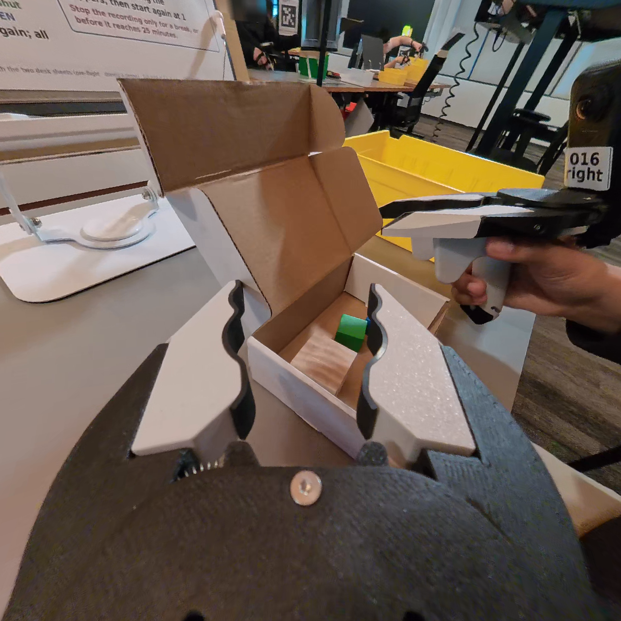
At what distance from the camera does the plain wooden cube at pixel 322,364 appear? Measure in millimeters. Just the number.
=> 212
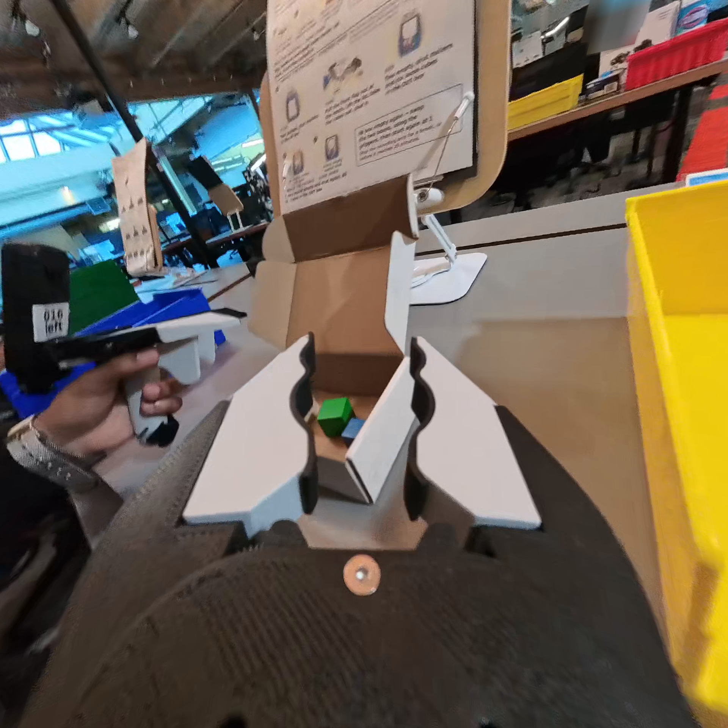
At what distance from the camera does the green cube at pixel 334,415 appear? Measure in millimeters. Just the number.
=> 266
